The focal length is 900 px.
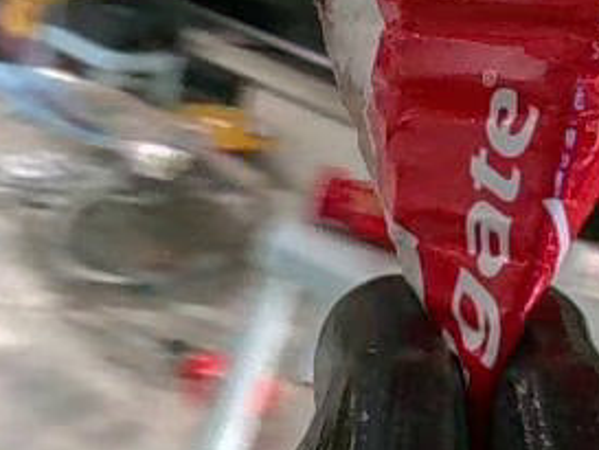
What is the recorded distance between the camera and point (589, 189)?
7.8cm

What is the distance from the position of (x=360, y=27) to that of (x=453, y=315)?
1.24 inches

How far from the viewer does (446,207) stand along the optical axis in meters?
0.08

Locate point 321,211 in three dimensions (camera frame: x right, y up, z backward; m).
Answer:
(0.031, 0.017, -1.194)

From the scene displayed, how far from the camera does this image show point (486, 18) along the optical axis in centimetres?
8.1

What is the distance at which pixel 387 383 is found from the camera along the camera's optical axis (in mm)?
70

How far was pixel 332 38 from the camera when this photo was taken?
99 mm

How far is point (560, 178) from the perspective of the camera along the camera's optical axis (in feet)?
0.25

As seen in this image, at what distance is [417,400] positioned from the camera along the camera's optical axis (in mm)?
68

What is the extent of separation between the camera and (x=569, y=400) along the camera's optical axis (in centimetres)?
6.7

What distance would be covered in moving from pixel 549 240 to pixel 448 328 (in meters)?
0.01

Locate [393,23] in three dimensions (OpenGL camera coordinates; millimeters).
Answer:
(9, 19, -85)
